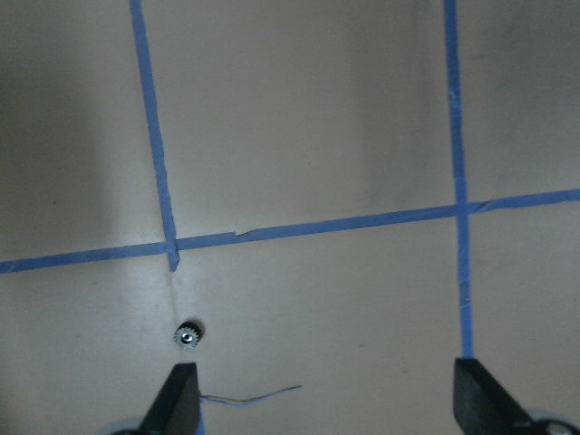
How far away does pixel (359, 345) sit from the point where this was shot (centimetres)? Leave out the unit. 37
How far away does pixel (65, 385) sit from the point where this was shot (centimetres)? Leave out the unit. 37
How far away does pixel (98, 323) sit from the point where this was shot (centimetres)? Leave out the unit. 37
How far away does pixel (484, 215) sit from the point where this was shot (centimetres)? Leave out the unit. 36
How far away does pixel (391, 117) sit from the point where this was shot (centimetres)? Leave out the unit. 34
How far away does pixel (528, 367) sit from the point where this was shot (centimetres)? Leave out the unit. 38
